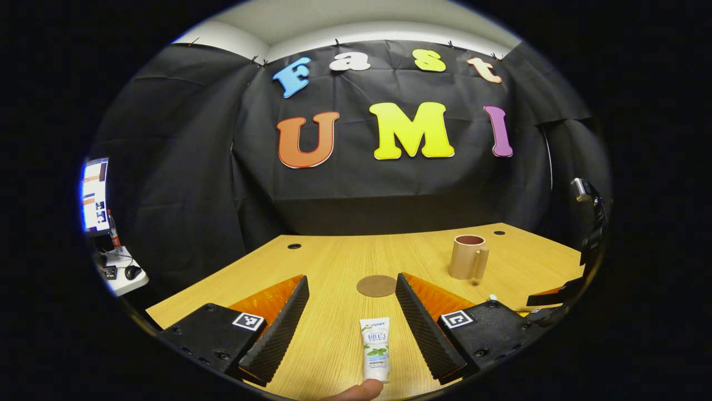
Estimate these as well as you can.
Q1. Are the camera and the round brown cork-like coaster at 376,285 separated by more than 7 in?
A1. yes

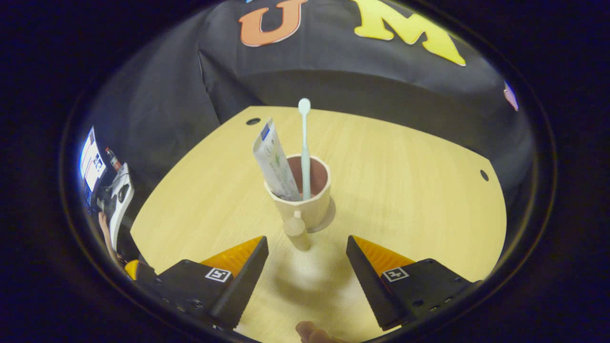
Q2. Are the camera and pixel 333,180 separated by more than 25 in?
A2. no

